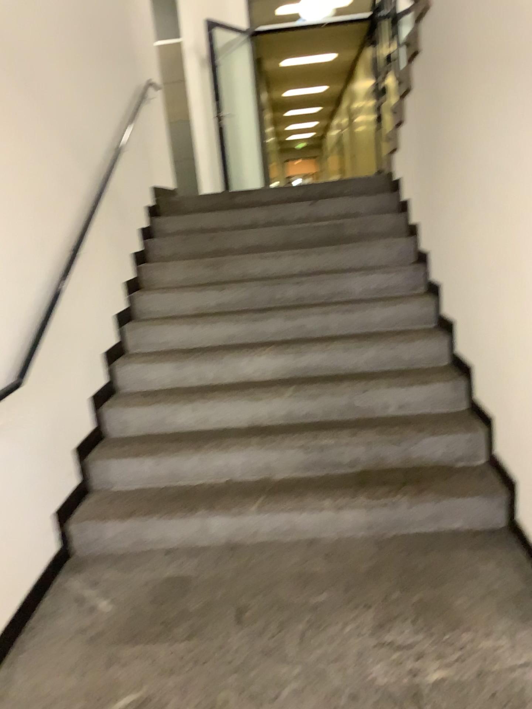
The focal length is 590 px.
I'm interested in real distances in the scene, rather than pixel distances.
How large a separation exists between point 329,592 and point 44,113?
2446mm

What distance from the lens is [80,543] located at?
2.56 metres

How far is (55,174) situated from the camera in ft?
9.27

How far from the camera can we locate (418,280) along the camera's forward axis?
12.1 ft

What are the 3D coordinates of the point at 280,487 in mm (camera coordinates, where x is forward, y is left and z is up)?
(2752, -71, -661)

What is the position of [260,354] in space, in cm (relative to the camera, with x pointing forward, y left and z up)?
(338, 2, -5)

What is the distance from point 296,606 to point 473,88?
2.16 metres

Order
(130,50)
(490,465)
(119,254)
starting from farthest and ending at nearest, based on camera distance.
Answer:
1. (130,50)
2. (119,254)
3. (490,465)

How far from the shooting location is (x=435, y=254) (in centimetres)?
337

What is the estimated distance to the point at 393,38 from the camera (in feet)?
12.9

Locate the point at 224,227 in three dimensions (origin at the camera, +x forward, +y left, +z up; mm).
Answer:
(4586, 316, 936)

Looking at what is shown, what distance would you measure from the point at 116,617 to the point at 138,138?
140 inches

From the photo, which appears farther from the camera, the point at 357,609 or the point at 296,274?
the point at 296,274

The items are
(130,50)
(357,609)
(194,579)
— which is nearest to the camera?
(357,609)

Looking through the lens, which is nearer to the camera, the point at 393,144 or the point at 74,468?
the point at 74,468

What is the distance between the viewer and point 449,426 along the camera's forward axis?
2.91 meters

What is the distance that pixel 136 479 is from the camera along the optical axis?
2822mm

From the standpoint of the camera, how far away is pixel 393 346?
3359 mm

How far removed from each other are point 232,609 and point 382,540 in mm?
728

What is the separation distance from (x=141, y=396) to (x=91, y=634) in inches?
54.1

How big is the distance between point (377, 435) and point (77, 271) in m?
1.74

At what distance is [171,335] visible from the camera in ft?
11.9

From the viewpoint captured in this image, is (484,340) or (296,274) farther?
(296,274)
